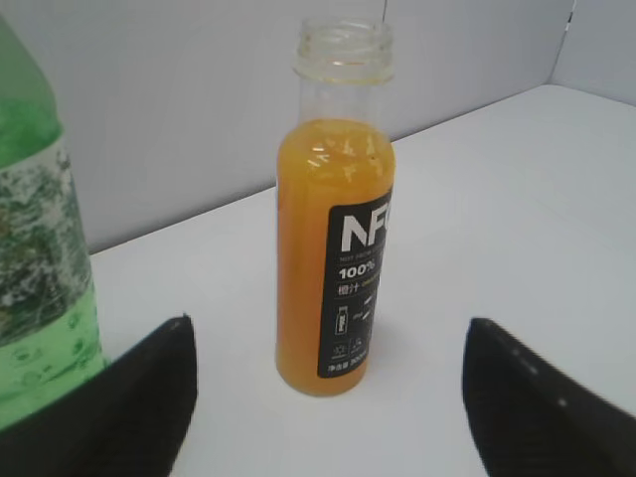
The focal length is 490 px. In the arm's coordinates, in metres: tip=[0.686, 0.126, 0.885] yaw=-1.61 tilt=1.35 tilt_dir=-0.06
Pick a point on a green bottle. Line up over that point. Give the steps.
Green bottle: at (40, 268)
Going straight down, the gripper lands: below the image
Error right in the image ≈ -0.087 m
Error up in the image ≈ 0.036 m
Image right, in the arm's axes = (cos(yaw), sin(yaw)) = (cos(-1.61), sin(-1.61)) = (-0.039, -0.999)
Image up, in the arm's axes = (-sin(yaw), cos(yaw)) = (0.999, -0.039)
Move = error right × image right + error up × image up = -0.087 × (-0.039, -0.999) + 0.036 × (0.999, -0.039) = (0.039, 0.086) m
New position = tip + move = (0.686, 0.126) + (0.039, 0.086) = (0.725, 0.212) m
Distance to move = √(0.039² + 0.086²) = 0.094 m
Already lined up (within 0.02 m)? 0.094 ≥ 0.02, so no
